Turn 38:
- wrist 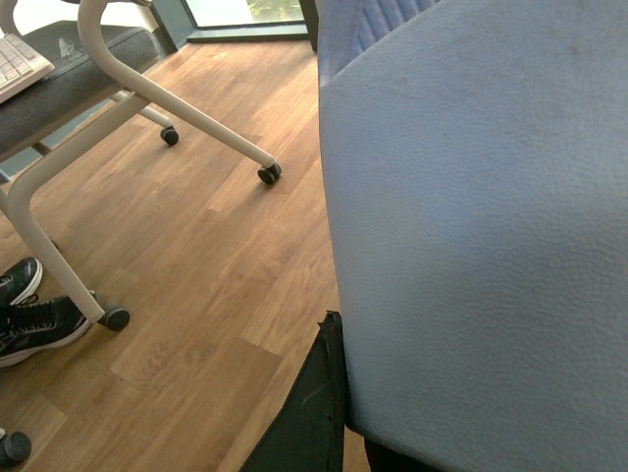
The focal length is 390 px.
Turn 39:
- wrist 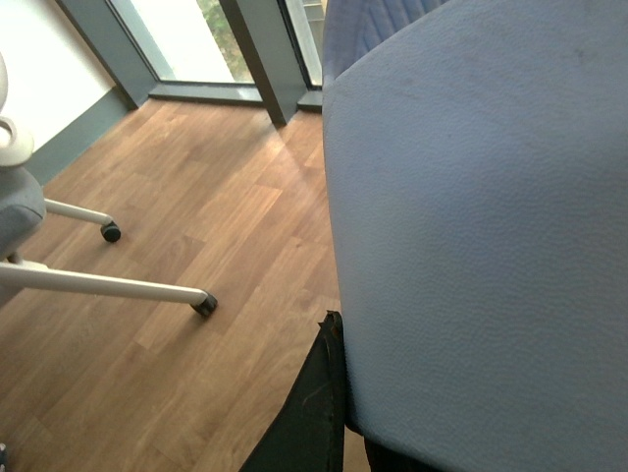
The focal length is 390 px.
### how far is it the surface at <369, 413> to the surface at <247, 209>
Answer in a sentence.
As the crow flies, the surface at <369, 413> to the surface at <247, 209> is 43.8 inches.

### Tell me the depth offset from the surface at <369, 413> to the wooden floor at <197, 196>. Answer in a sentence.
Along the optical axis, the wooden floor at <197, 196> is offset behind the surface at <369, 413> by 47.2 inches.

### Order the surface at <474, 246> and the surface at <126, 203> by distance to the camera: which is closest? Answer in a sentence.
The surface at <474, 246> and the surface at <126, 203> differ in depth, and the closer of them is the surface at <474, 246>.

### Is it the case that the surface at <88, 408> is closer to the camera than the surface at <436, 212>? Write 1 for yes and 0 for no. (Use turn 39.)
0

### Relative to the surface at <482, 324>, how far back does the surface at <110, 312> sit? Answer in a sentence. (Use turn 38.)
Seen from the camera, the surface at <110, 312> lies further off than the surface at <482, 324> by about 29.0 inches.

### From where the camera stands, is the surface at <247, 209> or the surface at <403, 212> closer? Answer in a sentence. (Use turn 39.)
Of the surface at <247, 209> and the surface at <403, 212>, the lower depth value goes to the surface at <403, 212>.

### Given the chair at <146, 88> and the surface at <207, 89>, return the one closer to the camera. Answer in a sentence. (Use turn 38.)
In the comparison between the chair at <146, 88> and the surface at <207, 89>, the closer to the camera is the chair at <146, 88>.

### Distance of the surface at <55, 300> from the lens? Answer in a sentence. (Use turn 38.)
Along the camera's viewing axis, the surface at <55, 300> is 32.1 inches out.

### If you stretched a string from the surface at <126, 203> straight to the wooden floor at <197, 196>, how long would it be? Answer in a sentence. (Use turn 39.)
The segment joining the surface at <126, 203> and the wooden floor at <197, 196> has a length of 11.7 inches.

